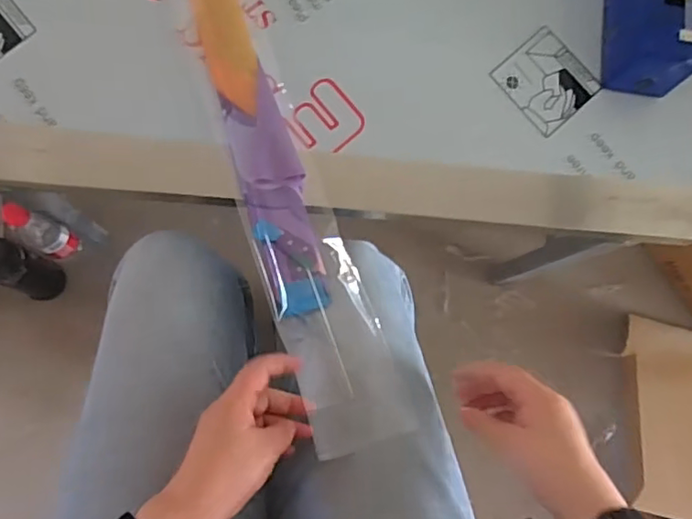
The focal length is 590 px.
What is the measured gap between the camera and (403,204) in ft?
2.017

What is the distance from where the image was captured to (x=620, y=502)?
0.420 m

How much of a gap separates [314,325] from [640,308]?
79.7cm

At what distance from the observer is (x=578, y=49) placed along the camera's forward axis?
66.7cm

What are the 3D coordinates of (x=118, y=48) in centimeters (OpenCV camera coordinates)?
(-23.7, -21.8, 59.1)

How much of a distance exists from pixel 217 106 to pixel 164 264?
164 millimetres

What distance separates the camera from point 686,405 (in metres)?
1.072

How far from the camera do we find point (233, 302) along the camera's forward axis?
1.809 ft

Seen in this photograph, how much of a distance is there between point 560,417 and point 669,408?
0.747 m

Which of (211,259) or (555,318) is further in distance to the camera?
(555,318)

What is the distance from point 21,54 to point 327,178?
0.341 metres

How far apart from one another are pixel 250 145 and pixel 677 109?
458 mm

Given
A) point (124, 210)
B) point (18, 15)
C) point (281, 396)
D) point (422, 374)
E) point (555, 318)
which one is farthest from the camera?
point (555, 318)

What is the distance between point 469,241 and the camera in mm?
1036

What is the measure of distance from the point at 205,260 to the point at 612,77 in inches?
17.86

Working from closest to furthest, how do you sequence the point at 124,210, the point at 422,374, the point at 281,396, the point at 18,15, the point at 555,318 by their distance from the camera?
the point at 281,396 < the point at 422,374 < the point at 18,15 < the point at 124,210 < the point at 555,318

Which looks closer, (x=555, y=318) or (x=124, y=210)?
(x=124, y=210)

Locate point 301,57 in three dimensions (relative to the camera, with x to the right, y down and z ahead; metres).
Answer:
(-0.050, -0.214, 0.623)

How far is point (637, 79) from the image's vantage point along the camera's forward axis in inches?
24.21

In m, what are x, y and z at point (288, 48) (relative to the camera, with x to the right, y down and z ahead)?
(-0.063, -0.221, 0.618)

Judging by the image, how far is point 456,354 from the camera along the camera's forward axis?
3.354ft

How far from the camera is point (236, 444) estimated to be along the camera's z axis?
0.399 meters

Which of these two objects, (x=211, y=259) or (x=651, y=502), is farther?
(x=651, y=502)
